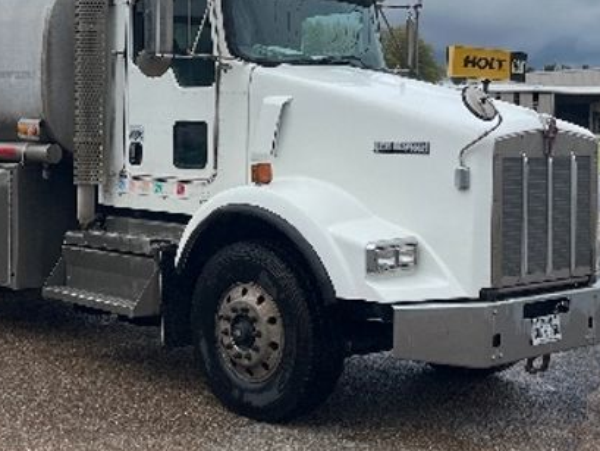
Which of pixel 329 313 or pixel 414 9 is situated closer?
pixel 329 313

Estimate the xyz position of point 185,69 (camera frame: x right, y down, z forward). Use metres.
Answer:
(-0.77, -1.05, 7.80)

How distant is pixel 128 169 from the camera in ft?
27.3

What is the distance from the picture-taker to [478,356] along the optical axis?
651 cm

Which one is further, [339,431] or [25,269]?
[25,269]

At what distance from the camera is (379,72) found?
8.05 meters

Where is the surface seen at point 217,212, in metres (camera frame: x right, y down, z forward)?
(-0.51, -0.08, 7.21)

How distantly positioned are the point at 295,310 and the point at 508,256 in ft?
4.04

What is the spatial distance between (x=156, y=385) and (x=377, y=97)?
99.6 inches

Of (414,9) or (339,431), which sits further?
(414,9)

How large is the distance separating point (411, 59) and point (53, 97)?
261cm

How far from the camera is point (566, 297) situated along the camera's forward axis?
7.13 m

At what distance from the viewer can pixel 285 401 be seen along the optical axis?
6947mm

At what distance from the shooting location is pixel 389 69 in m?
8.32

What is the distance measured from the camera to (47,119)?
842 cm

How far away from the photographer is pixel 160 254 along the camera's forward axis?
25.4 feet

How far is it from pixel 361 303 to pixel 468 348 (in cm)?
63

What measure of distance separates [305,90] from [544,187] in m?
1.52

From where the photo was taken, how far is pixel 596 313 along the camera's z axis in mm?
7382

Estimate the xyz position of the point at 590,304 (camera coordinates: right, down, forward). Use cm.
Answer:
(171, 46, 732)

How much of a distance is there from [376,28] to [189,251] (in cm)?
227
